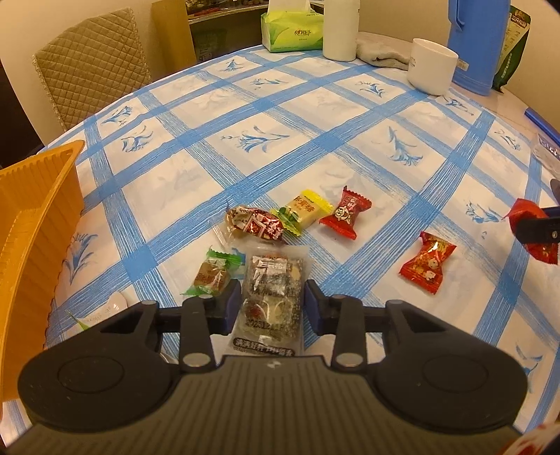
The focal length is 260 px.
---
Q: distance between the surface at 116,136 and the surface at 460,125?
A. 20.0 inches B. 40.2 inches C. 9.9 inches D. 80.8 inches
A. 20.0 inches
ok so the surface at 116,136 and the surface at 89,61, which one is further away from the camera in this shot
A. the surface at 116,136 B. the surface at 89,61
B. the surface at 89,61
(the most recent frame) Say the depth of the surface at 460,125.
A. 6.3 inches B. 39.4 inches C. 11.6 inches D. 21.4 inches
C. 11.6 inches
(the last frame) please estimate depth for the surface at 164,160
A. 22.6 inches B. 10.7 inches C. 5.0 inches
B. 10.7 inches
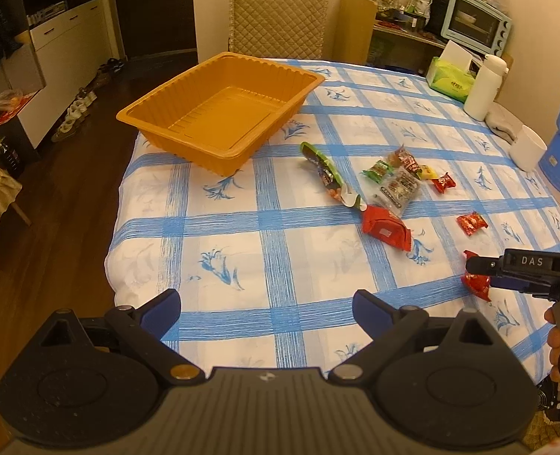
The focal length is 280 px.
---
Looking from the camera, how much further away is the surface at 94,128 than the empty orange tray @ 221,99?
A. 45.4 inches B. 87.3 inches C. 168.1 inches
A. 45.4 inches
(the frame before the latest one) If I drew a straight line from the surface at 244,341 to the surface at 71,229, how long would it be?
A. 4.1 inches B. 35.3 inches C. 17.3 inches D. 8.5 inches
D. 8.5 inches
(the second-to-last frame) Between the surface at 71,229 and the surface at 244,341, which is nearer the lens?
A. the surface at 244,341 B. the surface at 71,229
A. the surface at 244,341
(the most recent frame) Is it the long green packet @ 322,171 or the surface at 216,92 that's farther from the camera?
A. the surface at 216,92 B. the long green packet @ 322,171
A. the surface at 216,92
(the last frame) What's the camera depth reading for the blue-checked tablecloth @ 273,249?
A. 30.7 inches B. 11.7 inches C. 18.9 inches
B. 11.7 inches
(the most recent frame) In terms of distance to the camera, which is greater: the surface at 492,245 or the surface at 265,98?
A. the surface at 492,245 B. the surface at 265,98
B. the surface at 265,98
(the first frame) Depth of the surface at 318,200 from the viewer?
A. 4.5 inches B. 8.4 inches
B. 8.4 inches
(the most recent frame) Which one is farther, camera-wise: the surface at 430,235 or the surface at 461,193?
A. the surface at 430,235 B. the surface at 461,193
B. the surface at 461,193
